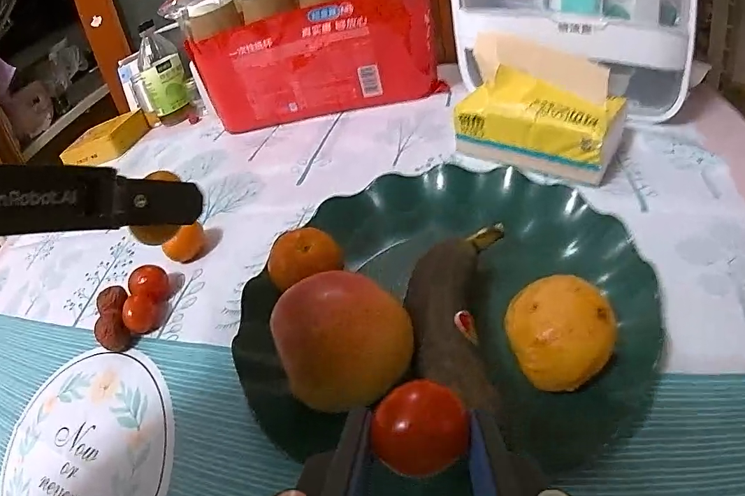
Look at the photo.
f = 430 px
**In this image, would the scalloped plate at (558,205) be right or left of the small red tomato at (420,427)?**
right

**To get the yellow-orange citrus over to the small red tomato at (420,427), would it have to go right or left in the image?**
left

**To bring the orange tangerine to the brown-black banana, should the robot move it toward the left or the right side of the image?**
right

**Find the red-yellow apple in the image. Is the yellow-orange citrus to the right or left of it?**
right

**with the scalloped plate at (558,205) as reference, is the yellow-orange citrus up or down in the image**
down

